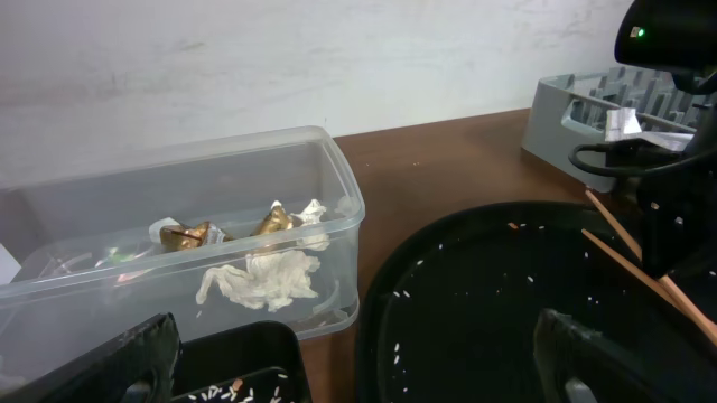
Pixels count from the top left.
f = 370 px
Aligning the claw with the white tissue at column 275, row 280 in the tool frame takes 6 centimeters left and 10 centimeters down.
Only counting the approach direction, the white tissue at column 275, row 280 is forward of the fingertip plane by 15 centimeters.
